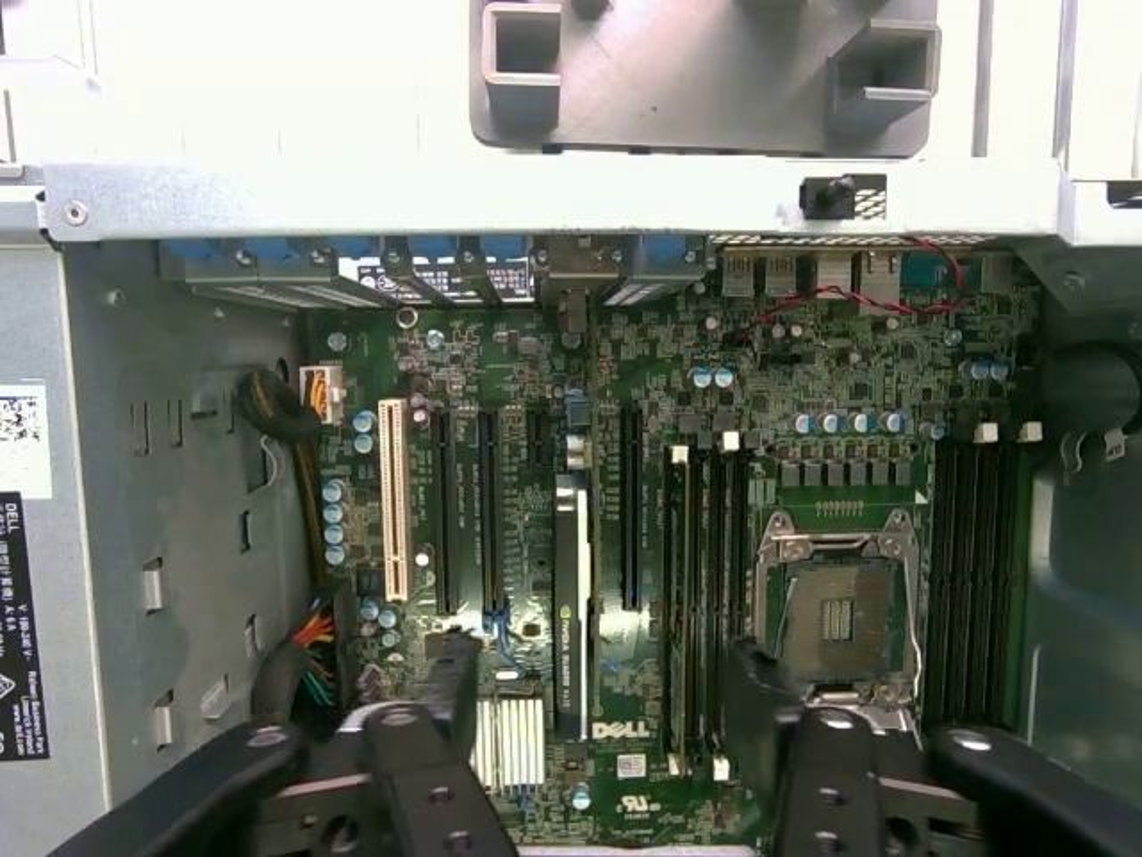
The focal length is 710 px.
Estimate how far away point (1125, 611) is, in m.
0.274
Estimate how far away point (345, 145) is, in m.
0.311
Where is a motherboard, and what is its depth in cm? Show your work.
Position in the image: (675, 477)
Opposite edges: (324, 554), (929, 544)
Size in pixels = sqrt((929 - 324)^2 + (554 - 544)^2) = 605 px
Actual size ≈ 27.2 cm
Distance from the camera = focal length * actual size / size in pixels = 710 * 27.2 / 605 = 31.9 cm
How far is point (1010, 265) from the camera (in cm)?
28.5
